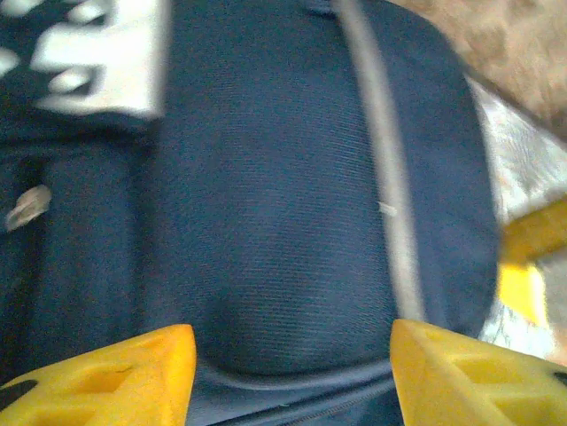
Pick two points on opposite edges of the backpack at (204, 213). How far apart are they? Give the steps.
True size: about 21.8 cm
Endpoints: (5, 213), (493, 213)
Size in pixels = 493 - 5 = 488 px
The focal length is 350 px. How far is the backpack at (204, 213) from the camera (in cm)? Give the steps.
Distance from the camera = focal length * true size / size in pixels = 350 * 21.8 / 488 = 15.6 cm
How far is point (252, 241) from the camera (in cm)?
14.2
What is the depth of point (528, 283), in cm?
15.9
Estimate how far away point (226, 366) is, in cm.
12.5
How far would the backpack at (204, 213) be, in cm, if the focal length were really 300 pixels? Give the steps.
Distance from the camera = focal length * true size / size in pixels = 300 * 21.8 / 488 = 13.4 cm
